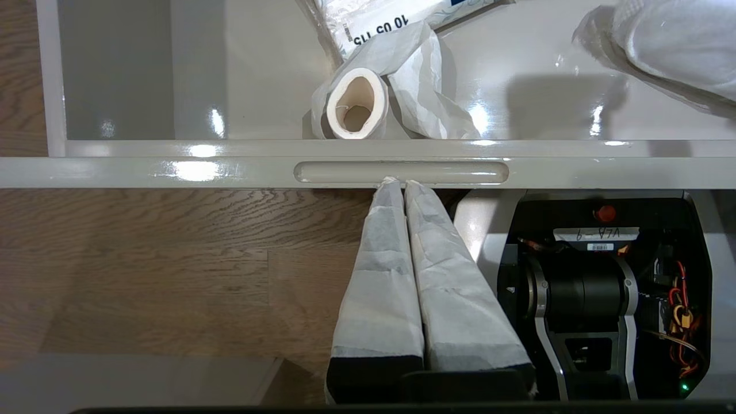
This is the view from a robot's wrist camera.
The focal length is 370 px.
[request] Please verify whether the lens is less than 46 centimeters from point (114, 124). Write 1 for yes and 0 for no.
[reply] 1
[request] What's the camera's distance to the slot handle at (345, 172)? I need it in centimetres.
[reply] 22.2 centimeters
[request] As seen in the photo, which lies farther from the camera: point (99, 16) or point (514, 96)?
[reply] Point (514, 96)
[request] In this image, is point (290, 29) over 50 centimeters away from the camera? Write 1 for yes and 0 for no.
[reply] 0
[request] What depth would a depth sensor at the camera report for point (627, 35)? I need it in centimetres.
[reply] 40.6 centimeters
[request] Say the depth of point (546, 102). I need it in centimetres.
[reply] 41.7 centimeters
